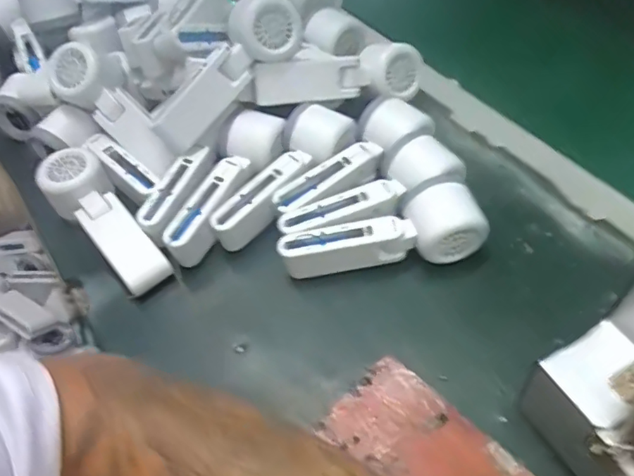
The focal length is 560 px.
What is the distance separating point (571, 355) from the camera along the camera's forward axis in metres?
0.334

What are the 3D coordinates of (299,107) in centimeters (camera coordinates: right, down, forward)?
(-1.7, -12.3, 52.6)

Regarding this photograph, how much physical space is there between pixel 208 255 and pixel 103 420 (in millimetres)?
239

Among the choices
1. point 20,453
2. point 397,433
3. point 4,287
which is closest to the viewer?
point 20,453

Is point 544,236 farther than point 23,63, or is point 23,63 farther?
point 23,63

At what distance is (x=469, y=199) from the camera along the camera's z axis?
437mm

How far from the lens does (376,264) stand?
18.55 inches

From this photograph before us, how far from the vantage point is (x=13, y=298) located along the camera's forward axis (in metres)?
0.797

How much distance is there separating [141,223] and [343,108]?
0.745ft

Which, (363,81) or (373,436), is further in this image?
(363,81)

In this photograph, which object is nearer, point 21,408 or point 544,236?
point 21,408

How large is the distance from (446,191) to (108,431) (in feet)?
0.962

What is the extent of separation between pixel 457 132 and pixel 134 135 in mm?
316

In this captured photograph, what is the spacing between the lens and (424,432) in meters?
0.356

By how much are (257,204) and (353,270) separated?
3.92 inches

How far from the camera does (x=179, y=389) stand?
0.907 feet

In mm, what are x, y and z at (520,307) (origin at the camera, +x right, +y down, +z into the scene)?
(166, 56, 453)

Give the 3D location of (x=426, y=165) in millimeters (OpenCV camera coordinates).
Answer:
(97, -65, 496)

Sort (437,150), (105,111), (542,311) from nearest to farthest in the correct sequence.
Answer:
(542,311) → (437,150) → (105,111)

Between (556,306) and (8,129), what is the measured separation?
22.66 inches

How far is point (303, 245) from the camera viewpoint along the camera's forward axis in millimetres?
458

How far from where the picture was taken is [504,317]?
0.453 metres

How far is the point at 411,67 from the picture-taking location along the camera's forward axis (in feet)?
1.812
